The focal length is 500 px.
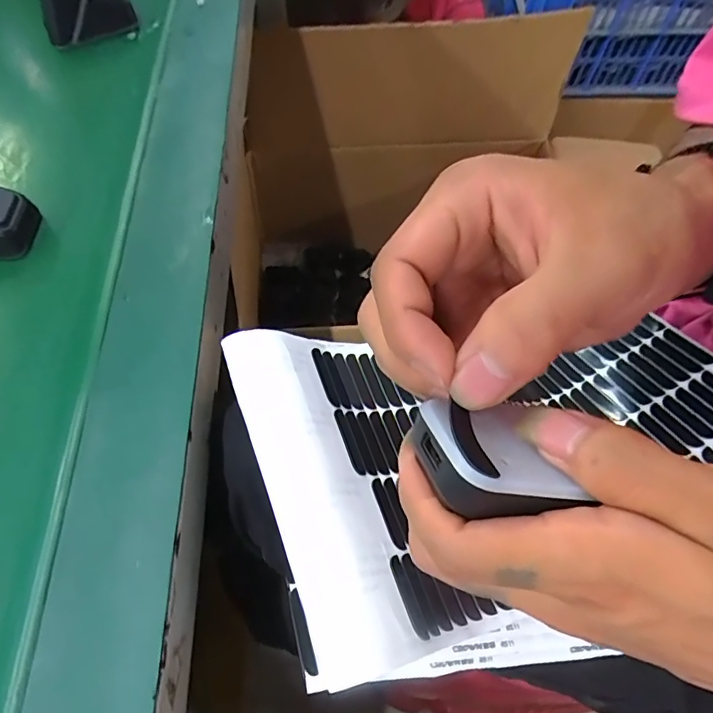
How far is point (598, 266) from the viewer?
15.1 cm

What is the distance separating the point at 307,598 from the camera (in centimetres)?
19.4

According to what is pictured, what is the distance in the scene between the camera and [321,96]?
2.511 feet

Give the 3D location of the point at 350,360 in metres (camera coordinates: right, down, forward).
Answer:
(-0.005, 0.004, 0.299)

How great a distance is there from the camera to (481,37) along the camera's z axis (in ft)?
2.479

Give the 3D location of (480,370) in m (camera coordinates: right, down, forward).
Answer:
(0.037, 0.005, 0.155)

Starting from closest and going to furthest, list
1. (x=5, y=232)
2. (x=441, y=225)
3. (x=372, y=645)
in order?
(x=441, y=225) < (x=372, y=645) < (x=5, y=232)

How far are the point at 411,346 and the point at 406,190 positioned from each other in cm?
86.9

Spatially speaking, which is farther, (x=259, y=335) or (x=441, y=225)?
(x=259, y=335)

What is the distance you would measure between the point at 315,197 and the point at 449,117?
0.274 metres

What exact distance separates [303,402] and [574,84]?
35.06 inches

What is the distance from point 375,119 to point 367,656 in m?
0.802

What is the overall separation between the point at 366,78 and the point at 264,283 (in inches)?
14.35

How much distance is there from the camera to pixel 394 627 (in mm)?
196

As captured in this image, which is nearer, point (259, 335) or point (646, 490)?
point (646, 490)

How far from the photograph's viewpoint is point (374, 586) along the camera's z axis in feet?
0.666

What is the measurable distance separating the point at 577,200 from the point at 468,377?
0.213 ft

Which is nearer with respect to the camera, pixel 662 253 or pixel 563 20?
pixel 662 253

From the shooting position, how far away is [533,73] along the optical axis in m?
0.810

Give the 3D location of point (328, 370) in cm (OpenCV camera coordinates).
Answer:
(-1.7, 0.9, 28.2)

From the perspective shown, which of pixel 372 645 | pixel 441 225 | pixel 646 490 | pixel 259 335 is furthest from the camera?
pixel 259 335

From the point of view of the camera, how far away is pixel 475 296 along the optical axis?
20.4 centimetres

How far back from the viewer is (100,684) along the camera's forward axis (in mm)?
180
